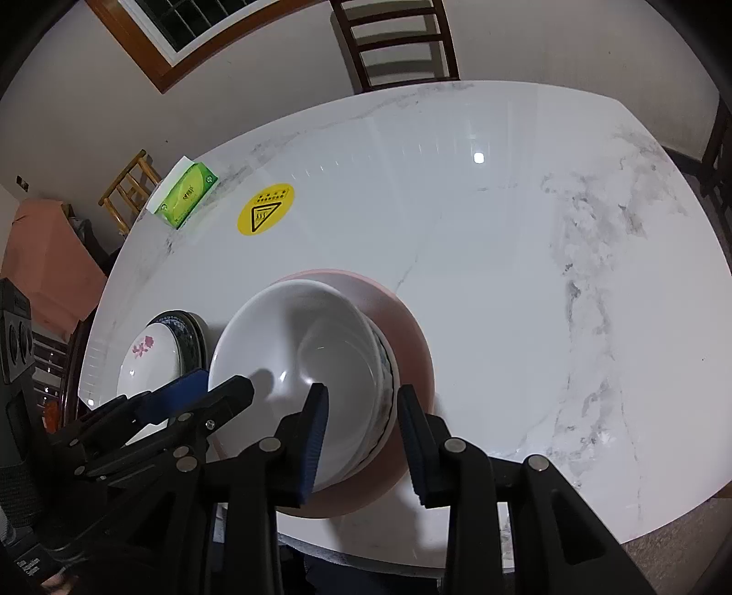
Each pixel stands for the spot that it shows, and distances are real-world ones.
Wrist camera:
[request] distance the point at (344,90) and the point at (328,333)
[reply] 114.3 centimetres
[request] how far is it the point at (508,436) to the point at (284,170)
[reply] 45.3 centimetres
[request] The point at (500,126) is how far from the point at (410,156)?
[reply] 15.3 centimetres
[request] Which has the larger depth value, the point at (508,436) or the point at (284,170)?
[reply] The point at (284,170)
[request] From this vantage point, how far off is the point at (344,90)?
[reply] 85.8 centimetres
